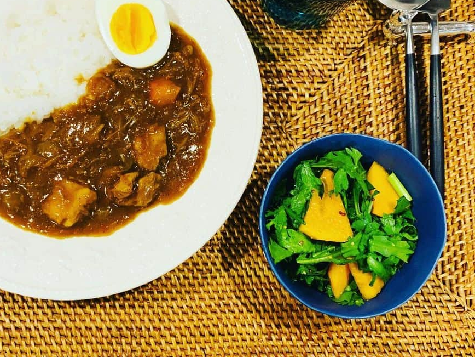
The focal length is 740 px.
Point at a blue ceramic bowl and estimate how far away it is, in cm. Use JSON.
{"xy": [420, 209], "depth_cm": 45.4}
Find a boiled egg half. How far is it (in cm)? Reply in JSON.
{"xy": [132, 22], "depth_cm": 48.6}
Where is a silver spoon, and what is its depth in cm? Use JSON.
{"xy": [407, 0], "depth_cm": 49.6}
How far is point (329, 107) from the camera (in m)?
0.503
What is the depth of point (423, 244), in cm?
44.6
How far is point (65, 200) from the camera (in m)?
0.471
